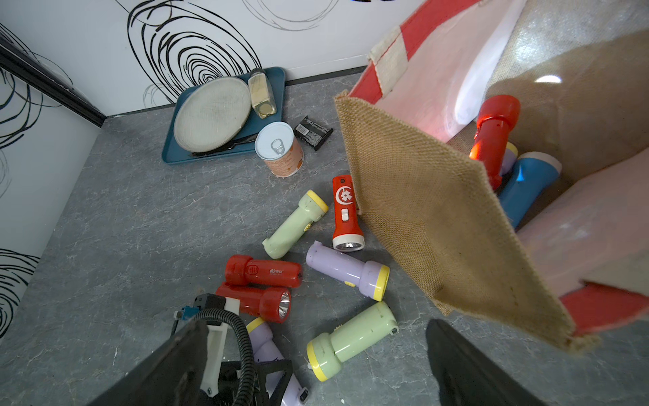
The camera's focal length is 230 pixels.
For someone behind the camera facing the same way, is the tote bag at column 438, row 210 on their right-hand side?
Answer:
yes
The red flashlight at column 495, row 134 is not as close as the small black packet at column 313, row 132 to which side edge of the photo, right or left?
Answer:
left
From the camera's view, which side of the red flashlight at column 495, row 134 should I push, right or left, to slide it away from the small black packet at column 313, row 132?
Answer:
left
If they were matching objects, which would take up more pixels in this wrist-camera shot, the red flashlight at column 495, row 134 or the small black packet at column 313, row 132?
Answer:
the red flashlight
